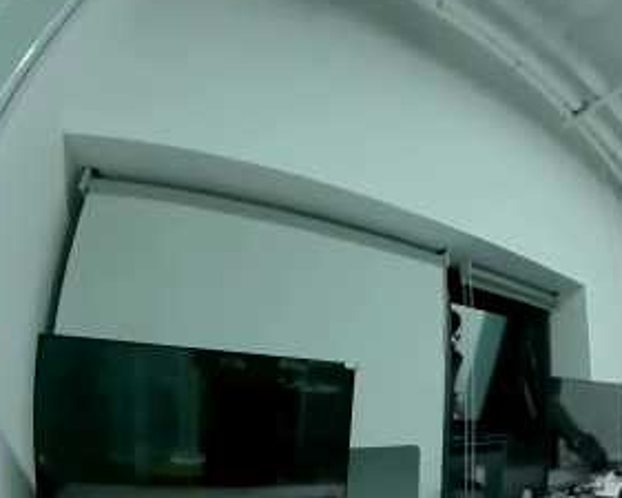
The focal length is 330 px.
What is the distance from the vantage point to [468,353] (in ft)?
4.465

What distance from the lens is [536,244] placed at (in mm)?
1385

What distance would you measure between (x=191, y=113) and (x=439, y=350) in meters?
1.165

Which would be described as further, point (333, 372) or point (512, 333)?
point (512, 333)

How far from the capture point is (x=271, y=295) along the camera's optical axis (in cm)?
107.6

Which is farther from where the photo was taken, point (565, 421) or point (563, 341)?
point (563, 341)

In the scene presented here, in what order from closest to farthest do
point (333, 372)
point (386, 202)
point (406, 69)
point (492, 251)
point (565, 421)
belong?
point (333, 372)
point (565, 421)
point (386, 202)
point (492, 251)
point (406, 69)

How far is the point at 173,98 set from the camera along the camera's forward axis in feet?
3.568

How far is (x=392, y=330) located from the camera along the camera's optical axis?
113.7 centimetres

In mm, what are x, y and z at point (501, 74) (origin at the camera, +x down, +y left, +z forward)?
(-1142, -1062, 1850)

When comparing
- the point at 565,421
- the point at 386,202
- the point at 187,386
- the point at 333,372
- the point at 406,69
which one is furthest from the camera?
the point at 406,69

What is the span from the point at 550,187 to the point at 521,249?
618mm

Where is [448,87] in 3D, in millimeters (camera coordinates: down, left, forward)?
(-844, -630, 1612)

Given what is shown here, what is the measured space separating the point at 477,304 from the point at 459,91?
3.606 ft

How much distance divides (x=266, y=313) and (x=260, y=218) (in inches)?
12.81

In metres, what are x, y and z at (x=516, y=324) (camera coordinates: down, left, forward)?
(0.367, -1.131, 1.597)

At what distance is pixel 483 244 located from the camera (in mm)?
1282

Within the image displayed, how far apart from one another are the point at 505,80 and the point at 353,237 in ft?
5.130

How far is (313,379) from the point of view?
64.7 centimetres

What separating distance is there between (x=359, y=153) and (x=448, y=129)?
537mm

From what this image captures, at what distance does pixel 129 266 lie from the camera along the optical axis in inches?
39.36

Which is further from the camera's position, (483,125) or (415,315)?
(483,125)

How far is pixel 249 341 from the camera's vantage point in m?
0.996
